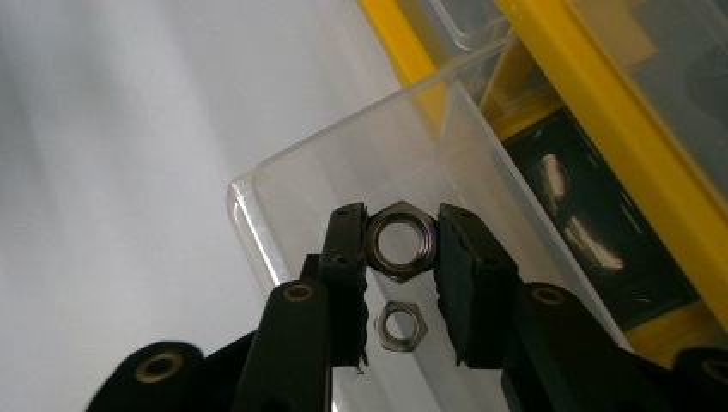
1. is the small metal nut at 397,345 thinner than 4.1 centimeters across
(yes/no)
yes
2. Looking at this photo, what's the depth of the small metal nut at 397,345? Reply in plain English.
From the viewpoint of this photo, the small metal nut at 397,345 is 15.7 centimeters away.
